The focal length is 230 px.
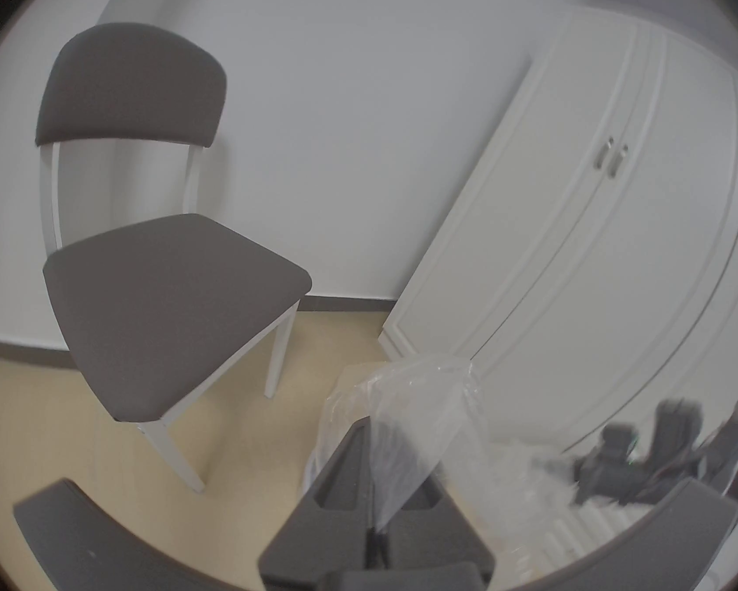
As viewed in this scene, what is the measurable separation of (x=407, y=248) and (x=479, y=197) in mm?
456

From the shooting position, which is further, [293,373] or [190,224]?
[293,373]

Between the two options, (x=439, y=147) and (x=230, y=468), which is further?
(x=439, y=147)

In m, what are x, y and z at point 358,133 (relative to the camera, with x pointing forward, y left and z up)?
(0.649, 0.036, 0.530)

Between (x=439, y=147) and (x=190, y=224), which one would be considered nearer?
(x=190, y=224)

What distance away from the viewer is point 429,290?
2.751ft

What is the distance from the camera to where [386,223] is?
0.939m

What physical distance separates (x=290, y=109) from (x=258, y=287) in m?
0.551

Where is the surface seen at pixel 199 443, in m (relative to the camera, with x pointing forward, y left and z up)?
(0.419, 0.429, -0.365)

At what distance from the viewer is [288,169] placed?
2.080 feet

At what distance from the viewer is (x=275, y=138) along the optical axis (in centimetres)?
55.8

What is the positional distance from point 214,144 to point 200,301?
52.6cm

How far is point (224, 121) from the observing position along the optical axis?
46.0 cm

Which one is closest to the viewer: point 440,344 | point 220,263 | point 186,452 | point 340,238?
point 220,263

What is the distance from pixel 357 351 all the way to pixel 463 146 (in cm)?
100.3

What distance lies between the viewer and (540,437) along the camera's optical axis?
0.467 m

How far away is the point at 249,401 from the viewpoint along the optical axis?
584mm

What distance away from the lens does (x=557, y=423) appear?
0.439m

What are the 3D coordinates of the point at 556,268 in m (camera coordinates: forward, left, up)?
(0.492, -0.498, 0.078)

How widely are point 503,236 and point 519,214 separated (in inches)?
3.28

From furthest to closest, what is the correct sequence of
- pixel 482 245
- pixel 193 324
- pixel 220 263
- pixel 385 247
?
pixel 385 247 → pixel 482 245 → pixel 220 263 → pixel 193 324

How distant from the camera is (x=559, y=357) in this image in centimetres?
46.8

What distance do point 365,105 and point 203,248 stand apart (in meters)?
0.637
